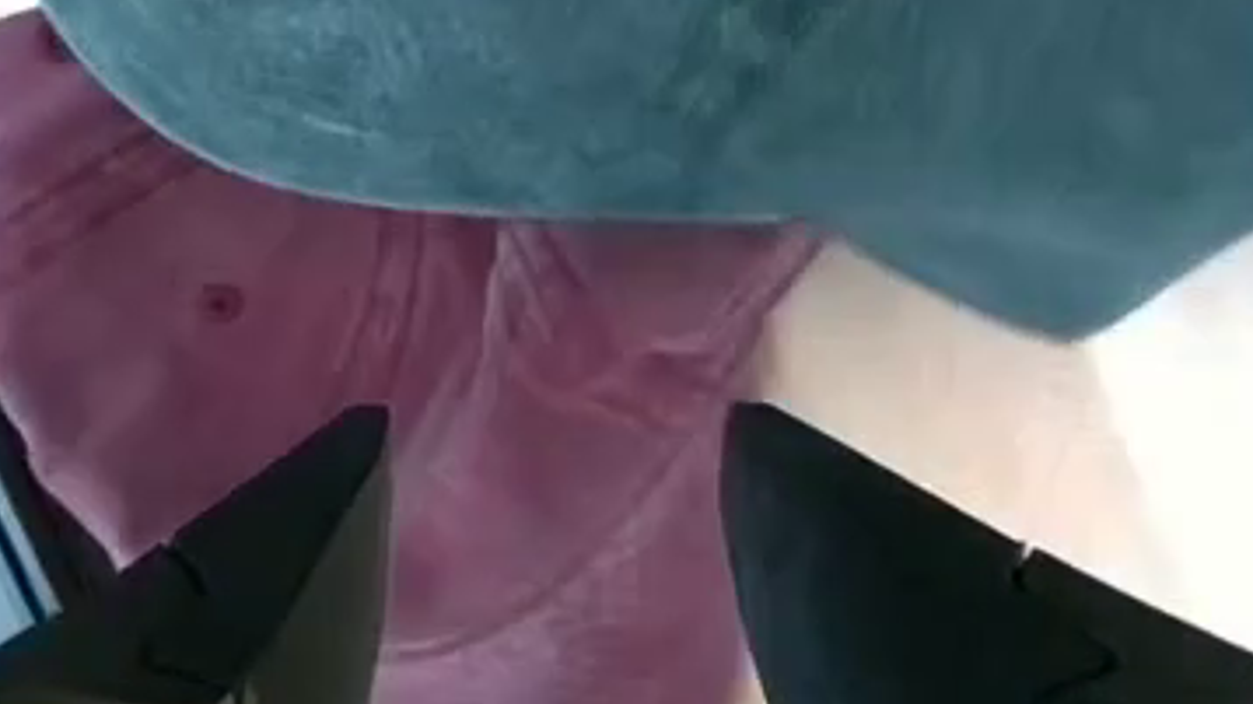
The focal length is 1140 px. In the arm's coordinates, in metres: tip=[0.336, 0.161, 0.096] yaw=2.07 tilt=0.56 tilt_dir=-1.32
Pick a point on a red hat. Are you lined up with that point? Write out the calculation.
Red hat: at (456, 457)
Going straight down, the gripper lands at: (792, 288)
Offset right in the image ≈ -0.042 m
Offset up in the image ≈ -0.026 m
Image right, in the arm's axes = (cos(yaw), sin(yaw)) = (cos(2.07), sin(2.07)) = (-0.479, 0.878)
Image up, in the arm's axes = (-sin(yaw), cos(yaw)) = (-0.878, -0.479)
Move = offset right · image right + offset up · image up = -0.042 · (-0.479, 0.878) + (-0.026) · (-0.878, -0.479) = (0.043, -0.024) m
Target = tip + move = (0.336, 0.161) + (0.043, -0.024) = (0.379, 0.137) m
Distance to move = √(0.043² + (-0.024)²) = 0.049 m
Lined up (within 0.02 m)? 0.049 ≥ 0.02, so no
